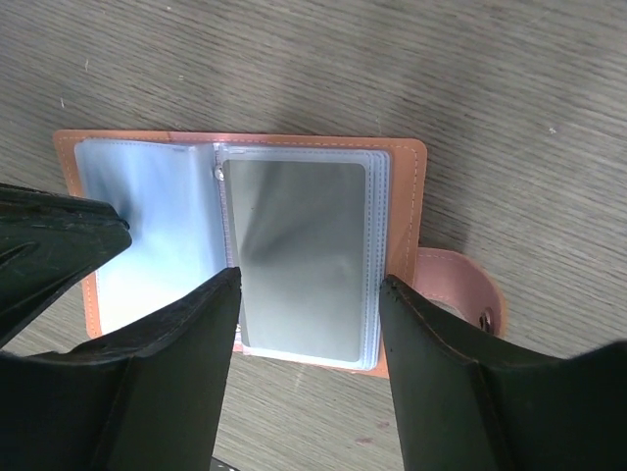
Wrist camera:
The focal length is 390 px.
[INFO] the card holder at pixel column 292, row 215 left/right from fingers: Left: 0.2 inches.
[INFO] the card holder at pixel column 292, row 215 axial distance ahead of gripper: 0.7 inches.
